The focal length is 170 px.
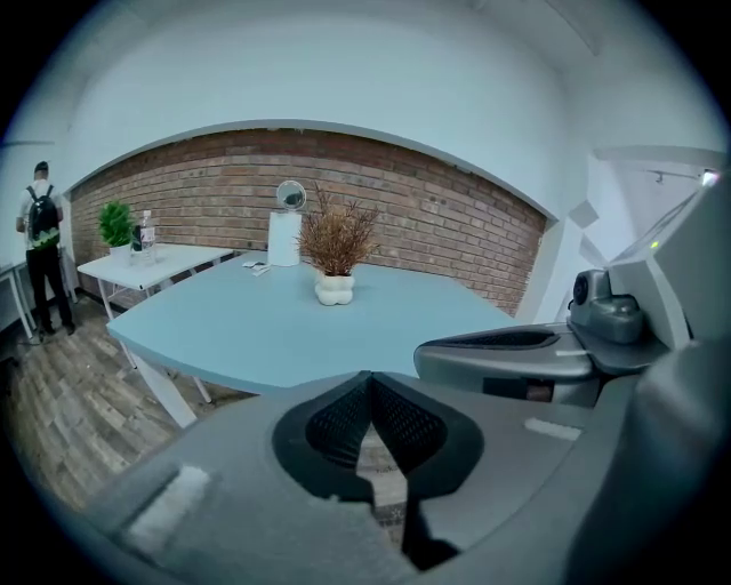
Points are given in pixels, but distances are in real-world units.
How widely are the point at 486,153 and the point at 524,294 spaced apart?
3.982ft

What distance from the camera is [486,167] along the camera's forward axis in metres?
0.713

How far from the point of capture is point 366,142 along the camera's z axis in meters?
0.723

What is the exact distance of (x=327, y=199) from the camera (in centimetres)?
81.2

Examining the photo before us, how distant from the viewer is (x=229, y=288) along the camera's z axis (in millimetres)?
401

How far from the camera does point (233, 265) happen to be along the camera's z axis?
22.44 inches

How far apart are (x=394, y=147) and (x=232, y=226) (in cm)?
97.4

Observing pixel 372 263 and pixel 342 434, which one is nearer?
pixel 342 434

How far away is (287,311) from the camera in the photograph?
14.45 inches

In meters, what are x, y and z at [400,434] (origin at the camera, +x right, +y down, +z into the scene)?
(0.018, 0.077, 0.076)

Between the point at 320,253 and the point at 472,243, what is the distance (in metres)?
1.028

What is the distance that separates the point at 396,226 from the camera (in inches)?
35.71

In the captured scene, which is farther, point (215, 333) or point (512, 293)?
point (512, 293)

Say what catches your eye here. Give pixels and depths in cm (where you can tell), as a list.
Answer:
- person [41, 245]
- potted plant [336, 254]: 37.8 cm

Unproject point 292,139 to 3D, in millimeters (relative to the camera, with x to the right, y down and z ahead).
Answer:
(-377, -770, 671)

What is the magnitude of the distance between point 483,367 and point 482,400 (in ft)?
0.057

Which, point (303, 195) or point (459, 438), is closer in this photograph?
point (459, 438)

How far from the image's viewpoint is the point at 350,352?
0.287 meters
